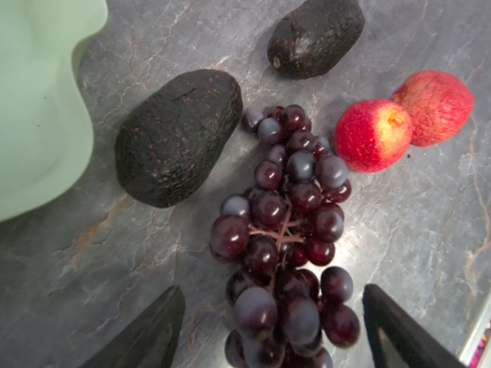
Q: Is the mint-green fruit bowl at <30, 120> sitting left or right of the avocado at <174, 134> in the photo?
A: Left.
Q: Should the gripper move down or up in the image to stay away from the avocado?
A: Down.
